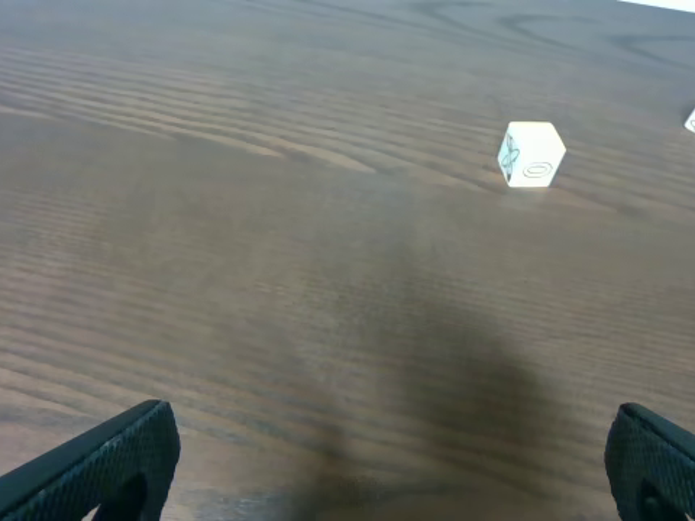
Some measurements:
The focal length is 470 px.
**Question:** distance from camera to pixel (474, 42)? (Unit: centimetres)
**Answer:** about 42.0 cm

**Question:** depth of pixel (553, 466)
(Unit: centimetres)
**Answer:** about 19.7 cm

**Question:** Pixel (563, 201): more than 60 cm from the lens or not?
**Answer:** no

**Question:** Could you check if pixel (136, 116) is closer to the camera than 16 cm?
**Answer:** no

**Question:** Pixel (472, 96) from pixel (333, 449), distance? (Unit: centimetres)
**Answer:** about 28.8 cm

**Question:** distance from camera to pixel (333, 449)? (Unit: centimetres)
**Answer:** about 20.2 cm

